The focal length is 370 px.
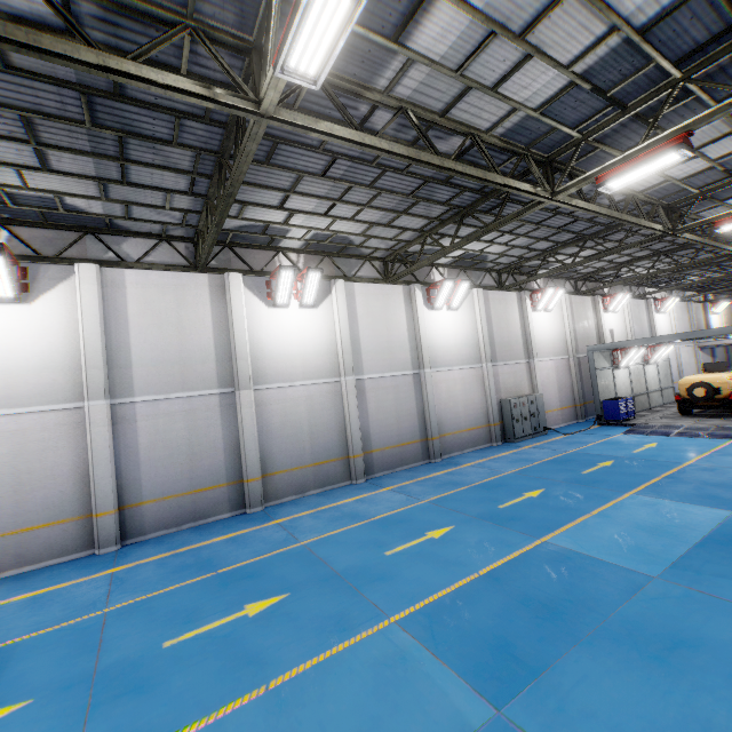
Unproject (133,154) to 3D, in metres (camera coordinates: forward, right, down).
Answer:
(7.84, -4.98, -4.52)

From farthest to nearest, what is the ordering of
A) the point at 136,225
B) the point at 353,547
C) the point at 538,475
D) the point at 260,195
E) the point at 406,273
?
the point at 406,273 > the point at 538,475 > the point at 136,225 > the point at 260,195 > the point at 353,547

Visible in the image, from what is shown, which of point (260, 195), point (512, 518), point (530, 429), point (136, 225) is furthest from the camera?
point (530, 429)

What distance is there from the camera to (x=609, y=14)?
18.8 ft

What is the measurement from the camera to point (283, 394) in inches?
516

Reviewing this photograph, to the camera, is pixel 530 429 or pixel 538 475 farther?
pixel 530 429

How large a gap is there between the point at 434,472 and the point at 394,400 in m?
3.32

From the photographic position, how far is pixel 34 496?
9.45 metres

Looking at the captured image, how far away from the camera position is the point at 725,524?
304 inches

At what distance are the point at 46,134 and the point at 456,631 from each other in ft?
37.1

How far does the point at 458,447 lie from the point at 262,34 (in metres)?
15.8

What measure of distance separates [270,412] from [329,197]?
7.24 meters

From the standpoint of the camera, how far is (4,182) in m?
8.27

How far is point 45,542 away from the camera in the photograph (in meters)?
9.46

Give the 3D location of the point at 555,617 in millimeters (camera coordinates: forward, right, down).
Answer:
(5473, 2830, 3754)

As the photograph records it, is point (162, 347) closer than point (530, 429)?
Yes

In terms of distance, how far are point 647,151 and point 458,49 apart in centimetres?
475

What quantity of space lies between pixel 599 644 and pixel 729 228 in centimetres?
1462

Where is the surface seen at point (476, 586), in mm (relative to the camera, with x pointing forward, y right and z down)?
(6484, 1955, 3901)

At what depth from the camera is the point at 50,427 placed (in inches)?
384

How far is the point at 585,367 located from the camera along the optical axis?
2358cm

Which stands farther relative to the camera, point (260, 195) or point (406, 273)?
point (406, 273)

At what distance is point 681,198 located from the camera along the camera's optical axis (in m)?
13.2
